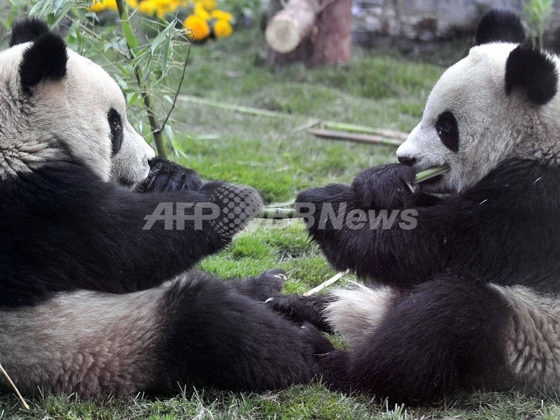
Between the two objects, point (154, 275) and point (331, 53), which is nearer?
point (154, 275)

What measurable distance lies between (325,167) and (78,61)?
12.3ft

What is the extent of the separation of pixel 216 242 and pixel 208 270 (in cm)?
129

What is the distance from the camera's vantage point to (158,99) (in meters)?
5.71

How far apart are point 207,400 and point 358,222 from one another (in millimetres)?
1256

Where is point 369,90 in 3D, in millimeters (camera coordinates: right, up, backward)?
(1316, 1764, -9883)

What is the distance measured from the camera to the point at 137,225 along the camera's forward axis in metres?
3.35

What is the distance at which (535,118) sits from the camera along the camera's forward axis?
3567mm

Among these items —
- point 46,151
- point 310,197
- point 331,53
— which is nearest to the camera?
point 46,151

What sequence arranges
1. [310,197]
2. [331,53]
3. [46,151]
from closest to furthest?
[46,151], [310,197], [331,53]

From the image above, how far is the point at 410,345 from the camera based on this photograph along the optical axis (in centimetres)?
331

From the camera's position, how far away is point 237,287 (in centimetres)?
433

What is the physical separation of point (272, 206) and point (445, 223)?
8.22 feet

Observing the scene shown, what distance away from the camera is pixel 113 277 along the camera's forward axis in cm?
341

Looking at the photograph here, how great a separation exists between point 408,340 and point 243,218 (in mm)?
1126

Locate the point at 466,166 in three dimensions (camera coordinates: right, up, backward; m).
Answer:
(1.06, 0.25, -3.80)

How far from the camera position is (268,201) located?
6.16m

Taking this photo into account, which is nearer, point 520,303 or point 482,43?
point 520,303

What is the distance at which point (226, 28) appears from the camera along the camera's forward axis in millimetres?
11625

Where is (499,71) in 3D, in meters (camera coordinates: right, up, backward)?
(1.22, 0.77, -3.74)

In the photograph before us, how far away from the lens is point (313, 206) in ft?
12.8

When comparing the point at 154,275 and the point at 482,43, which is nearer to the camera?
the point at 154,275

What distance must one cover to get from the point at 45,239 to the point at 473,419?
2.25 meters
